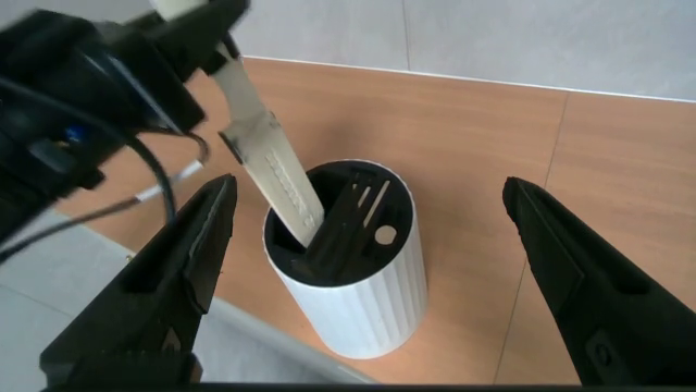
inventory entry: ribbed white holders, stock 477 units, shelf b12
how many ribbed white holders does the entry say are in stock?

477 units

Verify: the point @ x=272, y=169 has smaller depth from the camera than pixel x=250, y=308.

Yes.

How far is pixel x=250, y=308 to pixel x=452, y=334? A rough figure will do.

29 cm.

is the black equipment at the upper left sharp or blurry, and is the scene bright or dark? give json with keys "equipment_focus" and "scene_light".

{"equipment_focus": "blurry", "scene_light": "bright"}

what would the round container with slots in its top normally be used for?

it's normally used for holding upright things like utensils or tools.

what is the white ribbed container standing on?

a wood-look surface

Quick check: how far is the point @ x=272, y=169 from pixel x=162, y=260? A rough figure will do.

21 cm.

